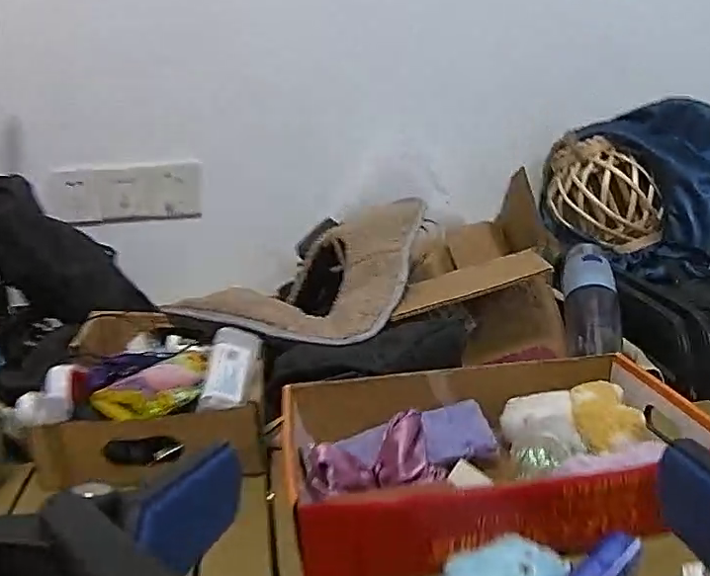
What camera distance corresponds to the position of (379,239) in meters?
0.946

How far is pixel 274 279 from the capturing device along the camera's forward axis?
122.8 cm

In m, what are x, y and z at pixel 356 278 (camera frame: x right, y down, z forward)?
(0.002, -0.012, 0.891)

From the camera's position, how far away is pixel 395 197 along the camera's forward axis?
3.946 feet

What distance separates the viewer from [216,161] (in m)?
1.174

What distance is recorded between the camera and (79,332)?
821 mm

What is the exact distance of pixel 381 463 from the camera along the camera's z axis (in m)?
0.566

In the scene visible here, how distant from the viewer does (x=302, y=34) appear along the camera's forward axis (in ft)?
3.756

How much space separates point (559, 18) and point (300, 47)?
0.451 m

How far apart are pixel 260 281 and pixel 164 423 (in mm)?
621

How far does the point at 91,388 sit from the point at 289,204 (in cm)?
59.7

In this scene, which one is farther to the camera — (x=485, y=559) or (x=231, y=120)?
(x=231, y=120)

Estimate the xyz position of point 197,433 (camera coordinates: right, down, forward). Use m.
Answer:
(-0.138, 0.125, 0.624)

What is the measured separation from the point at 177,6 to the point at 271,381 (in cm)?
67.3

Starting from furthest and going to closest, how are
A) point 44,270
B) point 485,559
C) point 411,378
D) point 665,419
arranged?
1. point 44,270
2. point 411,378
3. point 665,419
4. point 485,559

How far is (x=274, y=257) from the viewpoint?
4.004 ft

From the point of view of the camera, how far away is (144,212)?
3.860 ft

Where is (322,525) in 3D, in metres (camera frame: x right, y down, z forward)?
(-0.023, 0.151, 0.456)

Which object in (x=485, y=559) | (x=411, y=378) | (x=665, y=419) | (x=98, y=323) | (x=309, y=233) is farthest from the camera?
(x=309, y=233)

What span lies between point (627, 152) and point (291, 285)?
56.8 cm

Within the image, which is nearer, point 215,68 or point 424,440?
point 424,440

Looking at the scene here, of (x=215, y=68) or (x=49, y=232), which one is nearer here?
(x=49, y=232)

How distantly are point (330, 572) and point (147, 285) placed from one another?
827 millimetres
